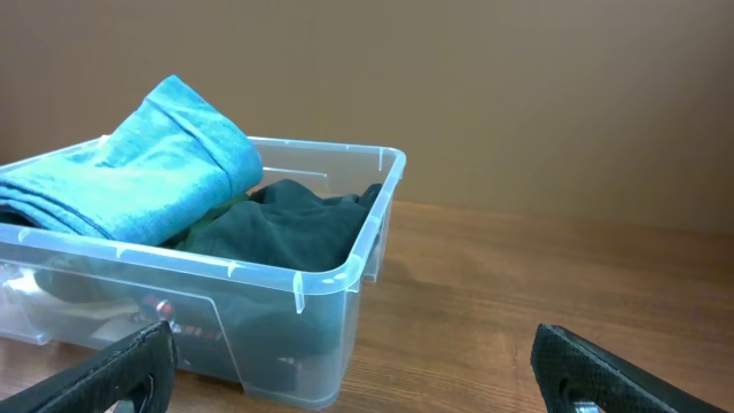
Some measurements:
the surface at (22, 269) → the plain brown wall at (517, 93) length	57.9 cm.
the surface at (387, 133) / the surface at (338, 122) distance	8.1 cm.
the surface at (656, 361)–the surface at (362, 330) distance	26.4 cm.
